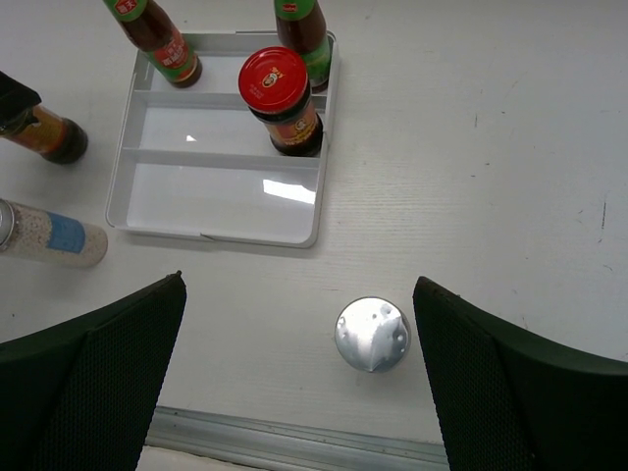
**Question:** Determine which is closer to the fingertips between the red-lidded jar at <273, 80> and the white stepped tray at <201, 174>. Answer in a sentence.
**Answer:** Of the white stepped tray at <201, 174> and the red-lidded jar at <273, 80>, the fingertips are closer to the red-lidded jar.

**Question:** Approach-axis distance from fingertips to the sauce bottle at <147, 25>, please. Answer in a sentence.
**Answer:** Only counting the approach direction, the sauce bottle at <147, 25> is forward of the fingertip plane by 37.0 cm.

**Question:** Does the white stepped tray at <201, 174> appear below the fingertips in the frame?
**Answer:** No.

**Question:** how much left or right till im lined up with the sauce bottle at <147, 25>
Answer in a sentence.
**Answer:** Relative to the jaws, the side-to-side position of the sauce bottle at <147, 25> is 18.1 cm to the left.

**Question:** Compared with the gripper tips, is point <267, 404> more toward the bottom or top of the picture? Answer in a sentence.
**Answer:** Point <267, 404> is nearer the bottom of the picture than the gripper tips.

